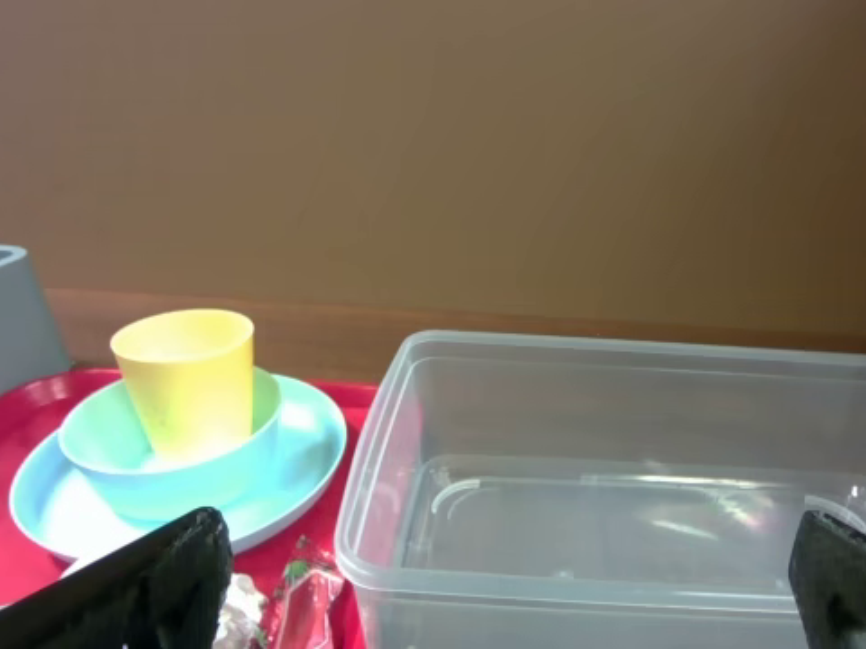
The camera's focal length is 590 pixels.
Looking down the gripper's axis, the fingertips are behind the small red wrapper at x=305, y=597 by 0.13m.
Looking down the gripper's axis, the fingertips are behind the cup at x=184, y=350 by 0.23m.
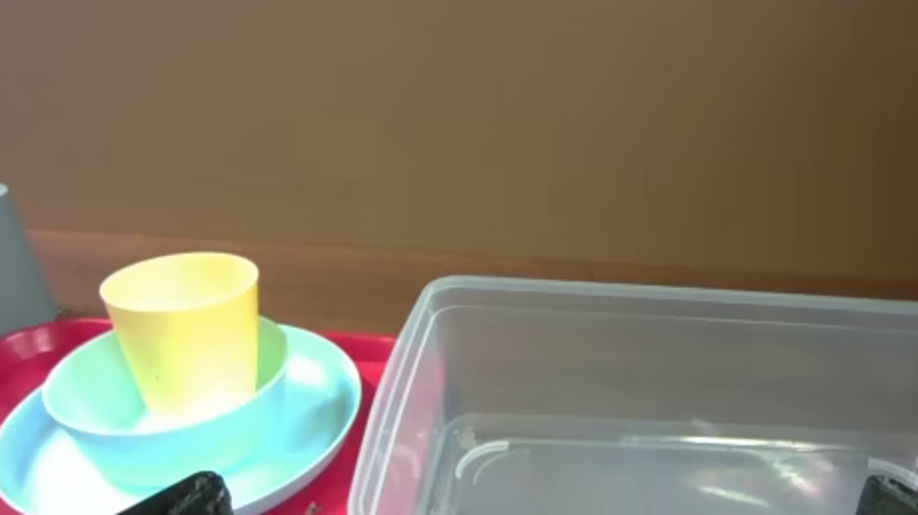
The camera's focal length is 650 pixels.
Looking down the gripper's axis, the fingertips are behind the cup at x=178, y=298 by 0.23m.
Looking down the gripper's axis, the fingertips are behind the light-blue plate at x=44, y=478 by 0.18m.
